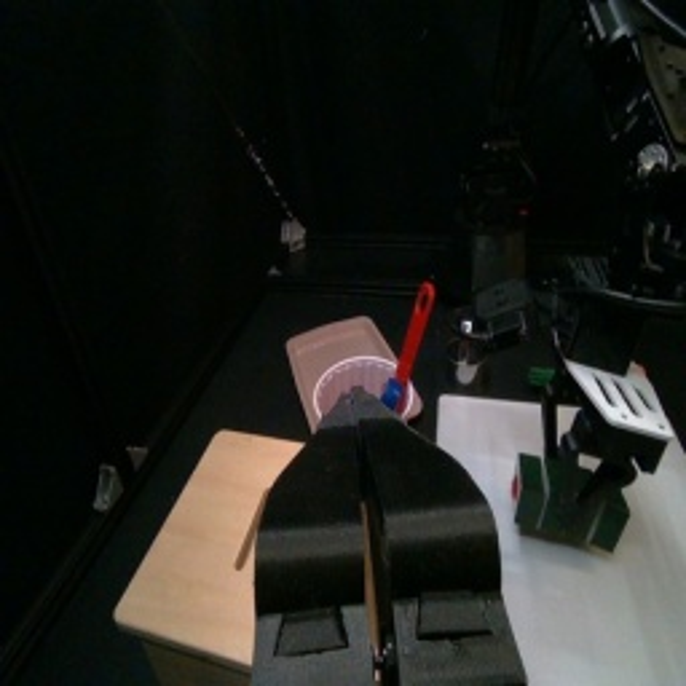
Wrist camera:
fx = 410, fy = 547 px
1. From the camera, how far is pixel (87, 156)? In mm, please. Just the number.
390
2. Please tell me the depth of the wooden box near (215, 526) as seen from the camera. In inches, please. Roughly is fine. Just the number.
11
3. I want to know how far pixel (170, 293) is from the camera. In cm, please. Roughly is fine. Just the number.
51
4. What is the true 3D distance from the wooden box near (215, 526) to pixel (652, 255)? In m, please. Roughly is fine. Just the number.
0.32
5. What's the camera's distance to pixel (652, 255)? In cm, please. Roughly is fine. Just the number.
26
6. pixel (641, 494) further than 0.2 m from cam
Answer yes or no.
yes
